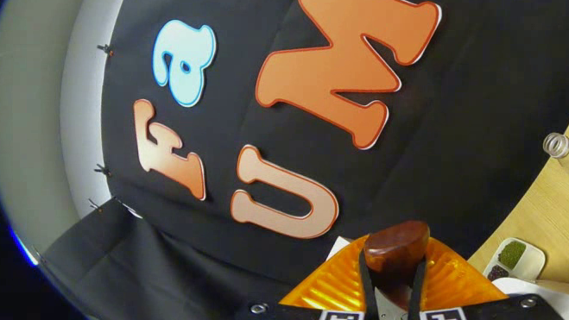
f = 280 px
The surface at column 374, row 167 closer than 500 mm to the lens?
nope
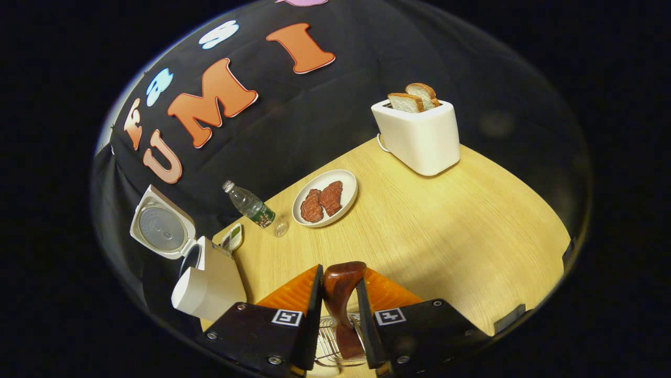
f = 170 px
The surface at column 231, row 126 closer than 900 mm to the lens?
yep
